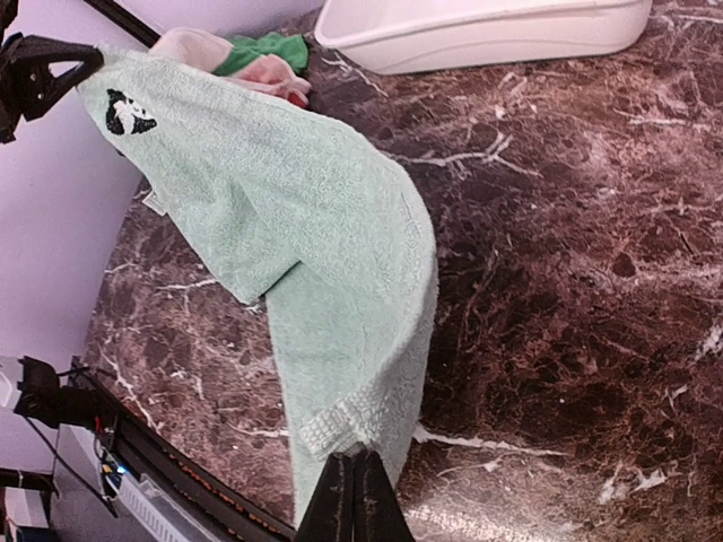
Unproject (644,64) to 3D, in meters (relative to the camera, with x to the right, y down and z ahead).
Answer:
(0.250, -0.176, 0.231)

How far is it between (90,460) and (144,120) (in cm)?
54.6

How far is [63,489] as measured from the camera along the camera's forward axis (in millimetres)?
527

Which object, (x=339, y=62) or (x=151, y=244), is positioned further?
(x=151, y=244)

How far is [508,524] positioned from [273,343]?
0.243m

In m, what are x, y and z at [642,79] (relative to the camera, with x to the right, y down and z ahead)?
(0.241, -0.159, 0.230)

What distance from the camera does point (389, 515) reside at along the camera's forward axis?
2.52 inches

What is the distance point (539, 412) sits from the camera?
0.688ft

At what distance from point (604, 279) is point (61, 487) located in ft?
2.984

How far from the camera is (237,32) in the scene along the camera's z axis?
27.32 inches

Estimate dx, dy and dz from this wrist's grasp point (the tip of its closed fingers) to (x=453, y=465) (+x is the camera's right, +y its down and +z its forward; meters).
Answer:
(0.067, 0.075, 0.133)

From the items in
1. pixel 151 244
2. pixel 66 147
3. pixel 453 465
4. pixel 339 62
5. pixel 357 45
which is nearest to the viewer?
pixel 453 465

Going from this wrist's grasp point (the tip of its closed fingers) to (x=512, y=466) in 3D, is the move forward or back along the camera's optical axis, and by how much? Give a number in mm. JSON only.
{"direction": "forward", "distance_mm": 112}

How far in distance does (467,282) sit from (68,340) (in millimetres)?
784

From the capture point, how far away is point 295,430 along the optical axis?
301 mm

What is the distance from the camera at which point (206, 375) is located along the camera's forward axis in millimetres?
388

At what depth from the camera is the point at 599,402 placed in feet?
0.626

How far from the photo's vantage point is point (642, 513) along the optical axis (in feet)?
0.491

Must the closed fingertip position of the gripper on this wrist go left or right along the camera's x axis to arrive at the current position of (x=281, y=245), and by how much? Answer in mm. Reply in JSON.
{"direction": "left", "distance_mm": 59}

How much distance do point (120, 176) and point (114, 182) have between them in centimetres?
1.9

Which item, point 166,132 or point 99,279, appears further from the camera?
point 99,279

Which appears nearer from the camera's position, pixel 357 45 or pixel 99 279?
pixel 357 45

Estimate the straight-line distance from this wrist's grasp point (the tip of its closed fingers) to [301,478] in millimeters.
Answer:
220

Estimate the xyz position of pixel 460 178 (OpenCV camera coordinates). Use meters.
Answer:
(0.089, -0.075, 0.300)

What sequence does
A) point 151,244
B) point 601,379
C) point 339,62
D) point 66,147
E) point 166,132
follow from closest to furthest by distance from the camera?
point 601,379 → point 166,132 → point 339,62 → point 151,244 → point 66,147

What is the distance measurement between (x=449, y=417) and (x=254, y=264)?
0.687ft

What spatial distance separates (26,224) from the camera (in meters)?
0.569
